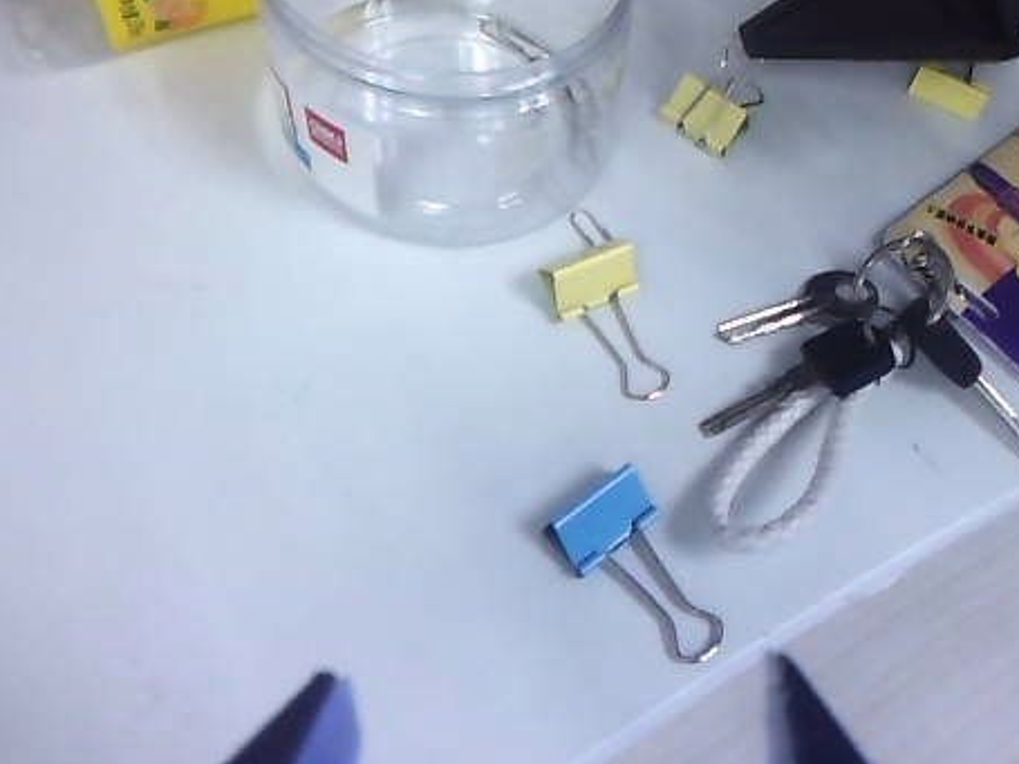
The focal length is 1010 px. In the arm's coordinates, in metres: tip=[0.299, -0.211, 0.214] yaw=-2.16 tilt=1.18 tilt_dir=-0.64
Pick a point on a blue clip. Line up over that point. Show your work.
Blue clip: at (605, 518)
Spot straight below the gripper: below the picture
Error right in the picture ≈ 0.015 m
Error up in the picture ≈ 0.081 m
Picture right, in the arm's axes = (cos(yaw), sin(yaw)) = (cos(-2.16), sin(-2.16)) = (-0.556, -0.831)
Picture up, in the arm's axes = (-sin(yaw), cos(yaw)) = (0.831, -0.556)
Move = error right · picture right + error up · picture up = 0.015 · (-0.556, -0.831) + 0.081 · (0.831, -0.556) = (0.059, -0.058) m
New position = tip + move = (0.299, -0.211) + (0.059, -0.058) = (0.358, -0.269) m
Length of the move = √(0.059² + (-0.058)²) = 0.083 m
Lined up to begin with (within 0.02 m)? 0.083 ≥ 0.02, so no
